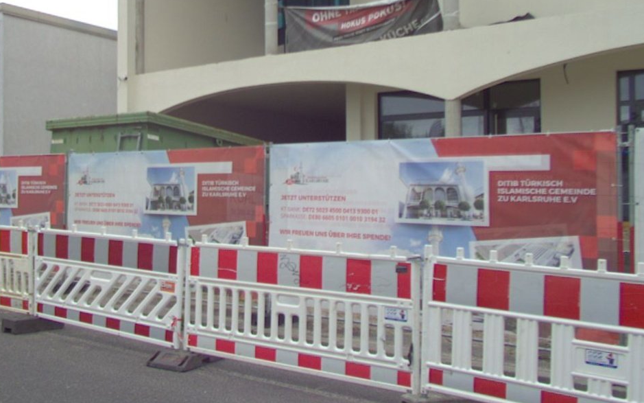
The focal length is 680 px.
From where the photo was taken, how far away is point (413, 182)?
6928 mm

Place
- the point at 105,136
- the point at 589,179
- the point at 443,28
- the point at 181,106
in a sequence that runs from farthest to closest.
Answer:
the point at 181,106
the point at 443,28
the point at 105,136
the point at 589,179

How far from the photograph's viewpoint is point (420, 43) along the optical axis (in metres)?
14.4

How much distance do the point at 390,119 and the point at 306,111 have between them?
813cm

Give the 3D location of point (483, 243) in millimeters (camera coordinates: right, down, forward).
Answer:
(1402, 355, 6613)

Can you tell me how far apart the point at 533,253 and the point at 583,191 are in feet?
2.12

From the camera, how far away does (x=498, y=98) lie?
1714 cm

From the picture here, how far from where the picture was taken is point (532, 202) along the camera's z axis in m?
6.39

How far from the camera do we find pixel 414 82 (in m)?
14.5

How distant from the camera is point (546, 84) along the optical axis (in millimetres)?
16674

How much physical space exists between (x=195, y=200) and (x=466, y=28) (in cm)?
789

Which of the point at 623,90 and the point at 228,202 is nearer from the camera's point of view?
the point at 228,202

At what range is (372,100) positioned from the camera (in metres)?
16.7

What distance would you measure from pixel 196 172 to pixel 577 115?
925 cm

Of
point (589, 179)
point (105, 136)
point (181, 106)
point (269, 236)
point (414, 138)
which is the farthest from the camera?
point (181, 106)

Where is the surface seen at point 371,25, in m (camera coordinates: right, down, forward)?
(1.03, -3.71, 15.14)

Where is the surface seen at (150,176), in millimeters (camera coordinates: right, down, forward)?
(-2211, -314, 8657)

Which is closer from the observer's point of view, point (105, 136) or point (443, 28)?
point (105, 136)

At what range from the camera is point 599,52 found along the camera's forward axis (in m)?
13.4

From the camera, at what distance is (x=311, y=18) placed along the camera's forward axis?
51.7 feet

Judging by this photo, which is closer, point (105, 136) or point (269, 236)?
point (269, 236)

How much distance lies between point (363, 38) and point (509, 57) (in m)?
3.11

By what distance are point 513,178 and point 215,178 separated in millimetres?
3359
